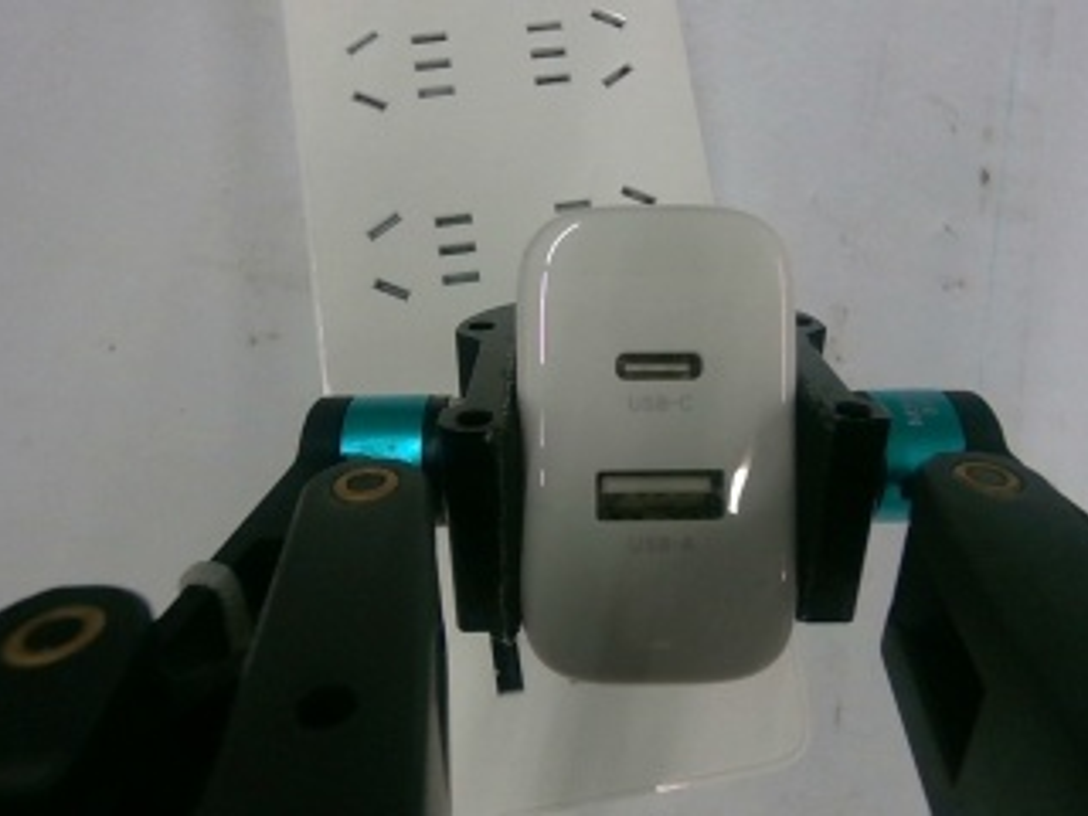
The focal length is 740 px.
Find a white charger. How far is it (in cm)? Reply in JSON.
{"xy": [657, 314], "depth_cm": 9.3}
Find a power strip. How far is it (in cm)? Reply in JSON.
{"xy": [498, 110], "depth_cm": 15.7}
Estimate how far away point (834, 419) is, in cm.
8.5
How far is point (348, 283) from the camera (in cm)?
15.0
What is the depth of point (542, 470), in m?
0.093
